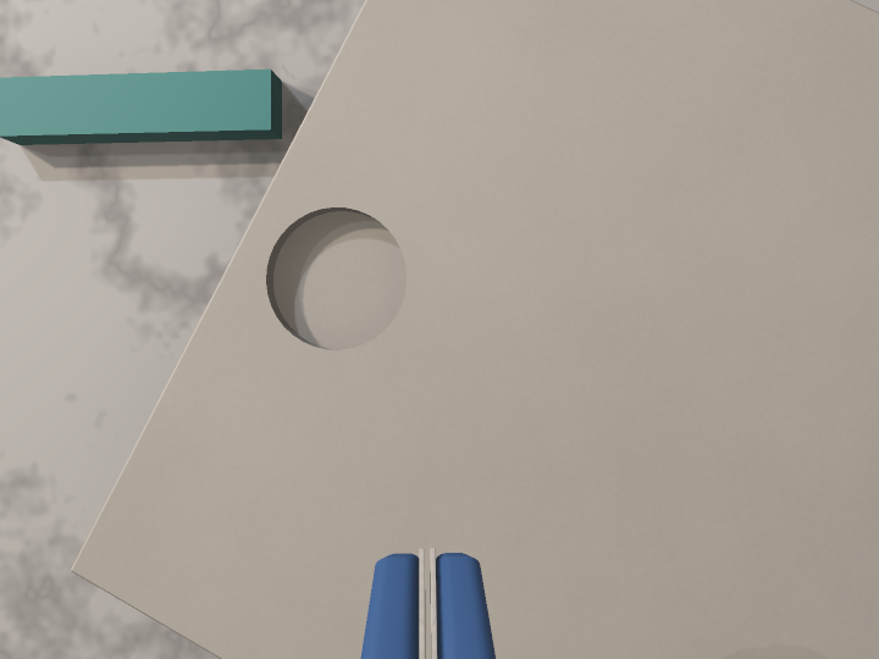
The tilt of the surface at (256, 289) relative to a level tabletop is 0 deg.
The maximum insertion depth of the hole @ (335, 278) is 0.004 m.
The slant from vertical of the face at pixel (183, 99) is 90 deg.
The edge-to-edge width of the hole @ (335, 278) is 0.026 m.
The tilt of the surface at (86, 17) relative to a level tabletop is 0 deg.
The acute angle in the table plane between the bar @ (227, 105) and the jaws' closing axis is 0 deg.
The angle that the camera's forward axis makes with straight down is 5 deg.
